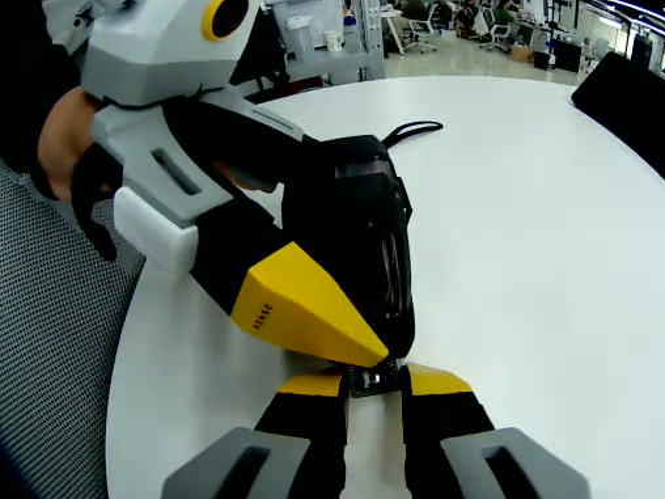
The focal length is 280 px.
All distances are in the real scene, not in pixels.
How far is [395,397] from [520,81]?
0.535 metres

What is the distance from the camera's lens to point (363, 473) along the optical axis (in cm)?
9.4

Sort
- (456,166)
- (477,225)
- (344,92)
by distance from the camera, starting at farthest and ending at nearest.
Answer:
(344,92)
(456,166)
(477,225)

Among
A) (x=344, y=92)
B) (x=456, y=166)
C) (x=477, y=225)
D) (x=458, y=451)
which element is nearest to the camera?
(x=458, y=451)

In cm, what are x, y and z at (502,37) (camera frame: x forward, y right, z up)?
(312.1, 285.9, 375.7)

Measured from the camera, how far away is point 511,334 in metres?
0.118

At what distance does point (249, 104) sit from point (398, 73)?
3.371 metres

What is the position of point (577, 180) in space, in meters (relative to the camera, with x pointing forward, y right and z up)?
(0.174, 0.223, 0.062)

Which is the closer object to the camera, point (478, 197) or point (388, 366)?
point (388, 366)

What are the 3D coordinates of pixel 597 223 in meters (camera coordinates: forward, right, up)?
(0.142, 0.205, 0.018)

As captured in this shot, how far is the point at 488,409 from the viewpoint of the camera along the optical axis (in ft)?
0.324

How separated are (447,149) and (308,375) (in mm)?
227

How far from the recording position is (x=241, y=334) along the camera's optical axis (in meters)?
0.154

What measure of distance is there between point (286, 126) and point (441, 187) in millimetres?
126

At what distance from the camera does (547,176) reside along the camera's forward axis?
18.5 cm

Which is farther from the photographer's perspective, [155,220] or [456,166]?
[456,166]

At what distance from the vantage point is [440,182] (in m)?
0.204

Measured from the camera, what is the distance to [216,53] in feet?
0.303

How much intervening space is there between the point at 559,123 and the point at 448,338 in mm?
332

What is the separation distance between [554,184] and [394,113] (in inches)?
7.98

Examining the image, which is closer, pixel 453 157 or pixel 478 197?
pixel 478 197

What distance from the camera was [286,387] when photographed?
8.9 cm

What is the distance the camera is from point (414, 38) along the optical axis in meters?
3.361
